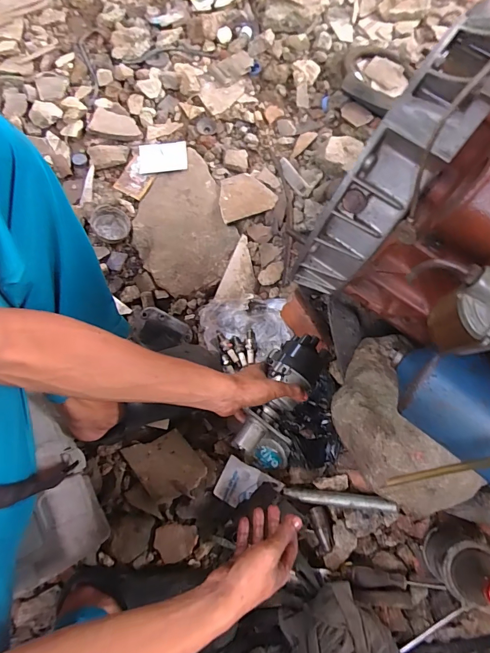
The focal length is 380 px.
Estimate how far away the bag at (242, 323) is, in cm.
71.5
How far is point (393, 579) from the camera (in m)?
0.581
